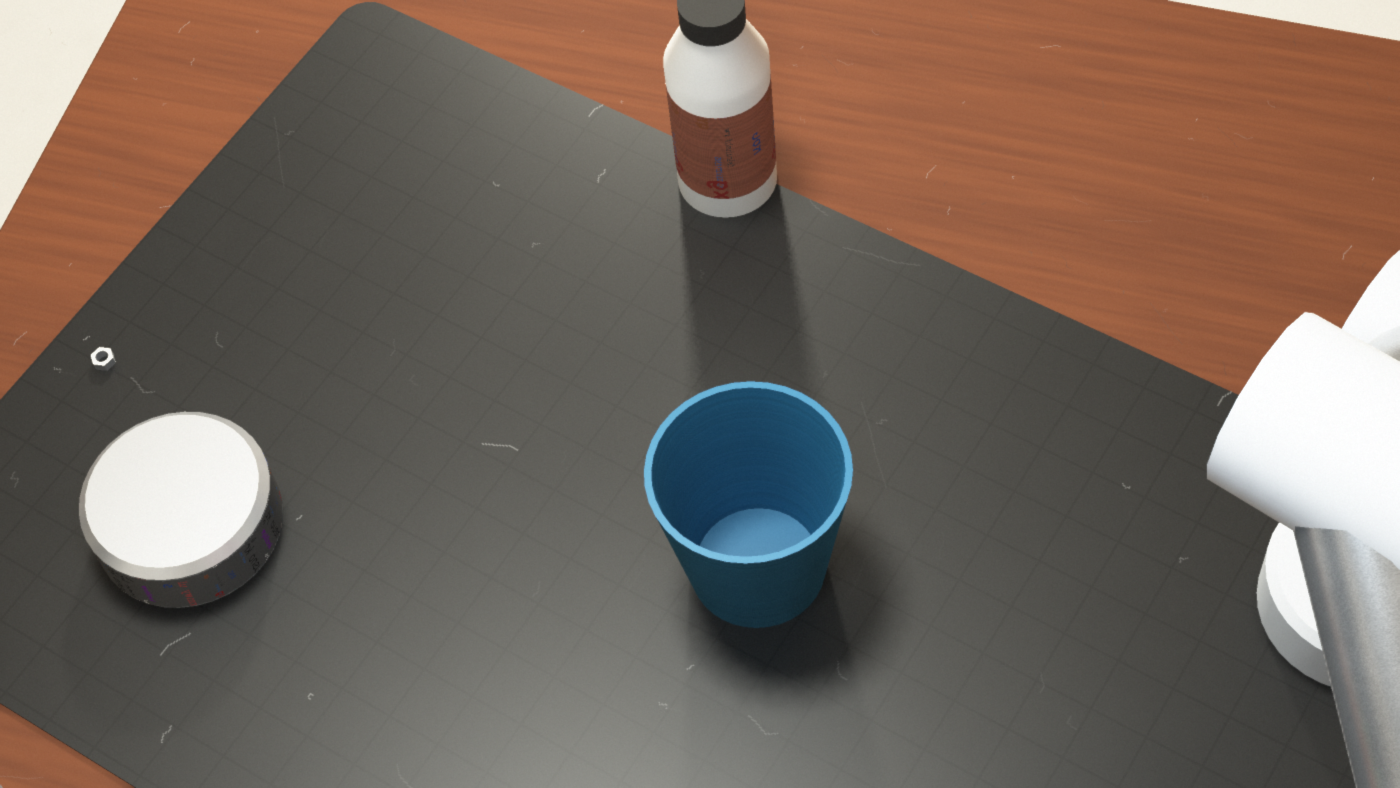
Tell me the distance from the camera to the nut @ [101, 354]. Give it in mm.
1089 millimetres

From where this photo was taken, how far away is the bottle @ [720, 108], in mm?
1038 millimetres

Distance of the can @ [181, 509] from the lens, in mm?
1003 millimetres

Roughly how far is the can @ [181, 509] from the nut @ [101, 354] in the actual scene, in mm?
124 millimetres

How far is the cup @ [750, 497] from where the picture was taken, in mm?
1013 millimetres

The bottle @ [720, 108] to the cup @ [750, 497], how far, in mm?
177 millimetres

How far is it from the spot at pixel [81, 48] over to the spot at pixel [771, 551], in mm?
1482 millimetres

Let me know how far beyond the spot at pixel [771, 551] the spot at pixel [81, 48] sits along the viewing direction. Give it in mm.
1269 millimetres

